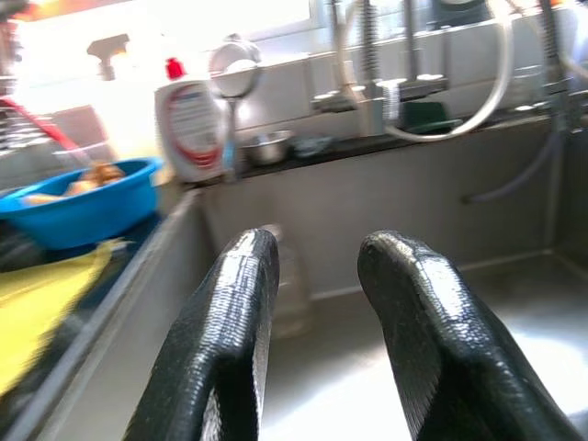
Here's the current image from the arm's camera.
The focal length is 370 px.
Tell me how wide the plastic bottle at x=188, y=117 is.
A. 1.6 cm
B. 8.5 cm
C. 2.7 cm
D. 4.8 cm
B
What's your best estimate of how long the plastic bottle at x=188, y=117 is?
A. 22.5 cm
B. 15.6 cm
C. 10.9 cm
B
